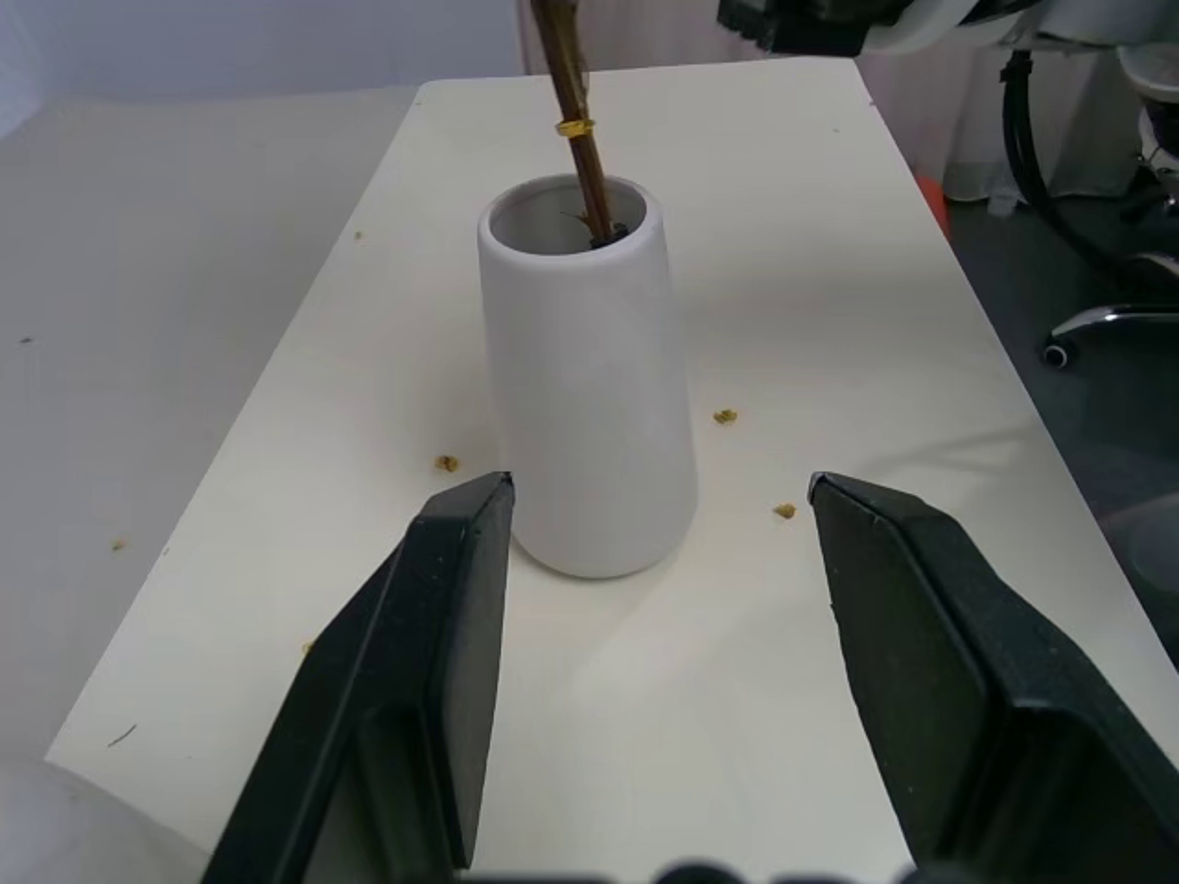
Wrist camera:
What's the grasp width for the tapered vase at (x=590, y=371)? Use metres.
Probably around 0.060 metres.

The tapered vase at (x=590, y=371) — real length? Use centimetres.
Estimated 13.0 centimetres.

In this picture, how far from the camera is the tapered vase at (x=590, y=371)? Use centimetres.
The depth is 20.2 centimetres.

